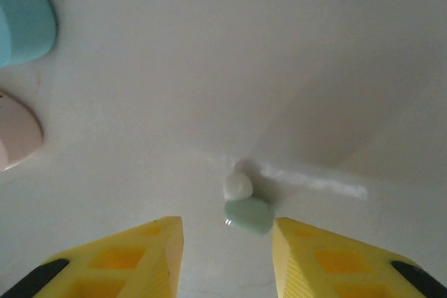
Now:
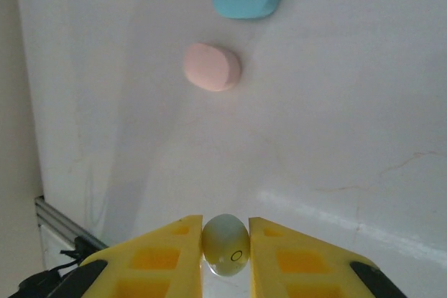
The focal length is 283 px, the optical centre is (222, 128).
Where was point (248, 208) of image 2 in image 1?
hidden
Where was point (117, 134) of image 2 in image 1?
out of view
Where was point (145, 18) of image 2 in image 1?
out of view
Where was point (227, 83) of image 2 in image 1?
[13, 160]
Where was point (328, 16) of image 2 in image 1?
[136, 67]
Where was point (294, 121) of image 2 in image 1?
[129, 208]
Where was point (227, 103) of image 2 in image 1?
[42, 168]
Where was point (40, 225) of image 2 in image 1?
out of view
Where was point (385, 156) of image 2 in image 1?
[245, 271]
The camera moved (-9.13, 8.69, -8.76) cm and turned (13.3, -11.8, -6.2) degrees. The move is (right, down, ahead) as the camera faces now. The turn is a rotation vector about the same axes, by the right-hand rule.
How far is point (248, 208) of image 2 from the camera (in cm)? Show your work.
Same point in image 1: hidden, so can't triangulate
Depth by eye ≈ 29.4 cm
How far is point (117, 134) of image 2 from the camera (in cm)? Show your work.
Same point in image 1: out of view, so can't triangulate
Depth by eye ≈ 42.0 cm
